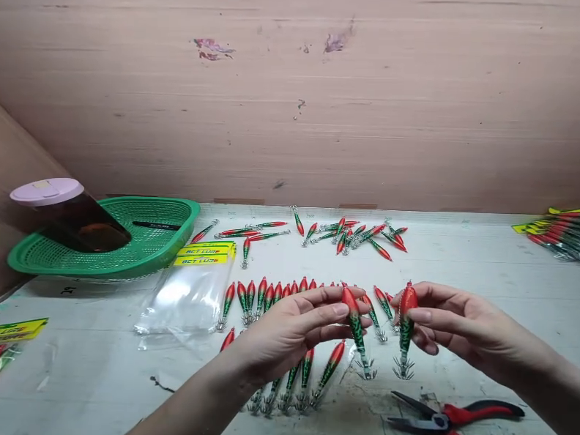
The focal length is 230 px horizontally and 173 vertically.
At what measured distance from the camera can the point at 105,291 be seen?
0.464 m

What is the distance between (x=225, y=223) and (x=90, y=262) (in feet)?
0.938

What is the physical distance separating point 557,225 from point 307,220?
1.933 ft

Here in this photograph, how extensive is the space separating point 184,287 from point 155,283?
85mm

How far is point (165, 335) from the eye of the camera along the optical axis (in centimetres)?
36.6

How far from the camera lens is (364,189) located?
0.508m

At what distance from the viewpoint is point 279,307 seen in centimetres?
22.7

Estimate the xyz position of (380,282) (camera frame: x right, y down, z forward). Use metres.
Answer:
(0.177, 0.168, 0.427)

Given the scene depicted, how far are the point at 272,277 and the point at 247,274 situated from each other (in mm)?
53

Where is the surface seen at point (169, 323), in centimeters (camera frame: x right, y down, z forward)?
(-18.7, 22.1, 37.9)

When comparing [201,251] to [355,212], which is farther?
[355,212]

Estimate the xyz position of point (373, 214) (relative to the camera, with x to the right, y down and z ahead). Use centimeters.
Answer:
(21.2, -1.0, 56.6)

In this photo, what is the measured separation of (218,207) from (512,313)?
674 millimetres

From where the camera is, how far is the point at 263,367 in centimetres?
18.9

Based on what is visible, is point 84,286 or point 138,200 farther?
point 138,200

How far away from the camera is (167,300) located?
15.90 inches

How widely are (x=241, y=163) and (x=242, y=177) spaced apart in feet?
0.150

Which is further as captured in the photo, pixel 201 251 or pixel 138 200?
pixel 138 200

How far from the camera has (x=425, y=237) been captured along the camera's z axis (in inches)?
20.85

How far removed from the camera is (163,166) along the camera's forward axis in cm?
52.1

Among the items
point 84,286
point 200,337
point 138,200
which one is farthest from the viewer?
point 138,200

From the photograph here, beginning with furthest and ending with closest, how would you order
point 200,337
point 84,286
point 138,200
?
point 138,200
point 84,286
point 200,337

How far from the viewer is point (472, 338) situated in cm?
16.2
